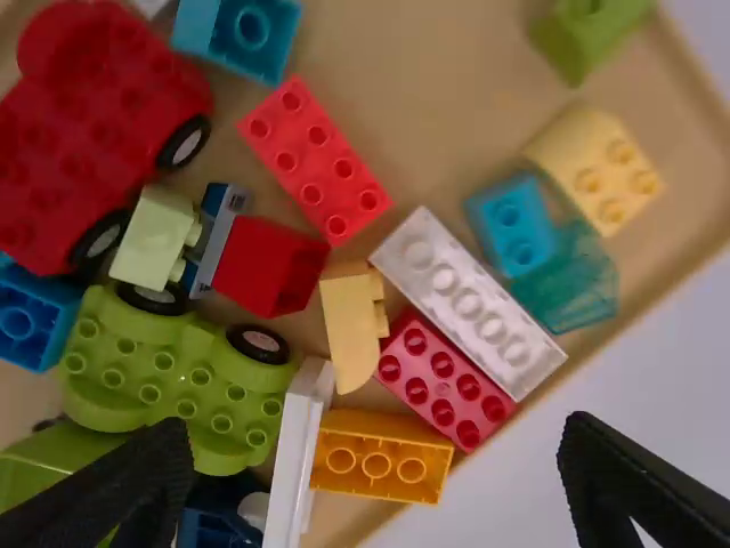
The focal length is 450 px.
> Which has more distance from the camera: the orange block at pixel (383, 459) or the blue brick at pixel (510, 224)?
The orange block lies farther out.
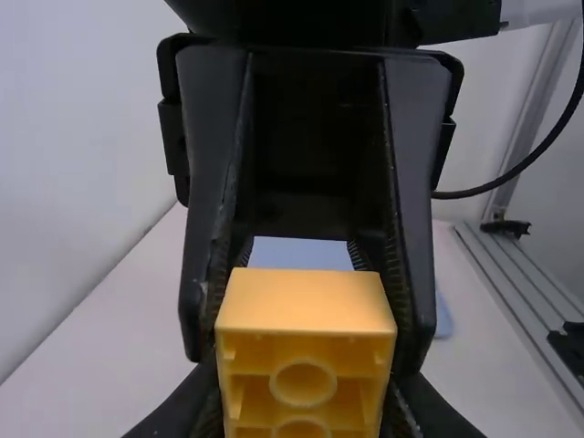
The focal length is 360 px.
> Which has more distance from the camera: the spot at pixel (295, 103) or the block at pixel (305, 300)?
The spot at pixel (295, 103) lies farther out.
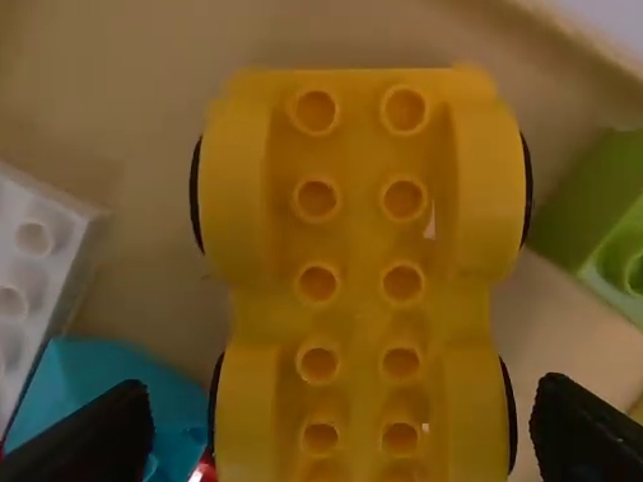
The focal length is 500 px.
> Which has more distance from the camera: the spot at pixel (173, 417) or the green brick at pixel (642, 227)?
The spot at pixel (173, 417) lies farther out.
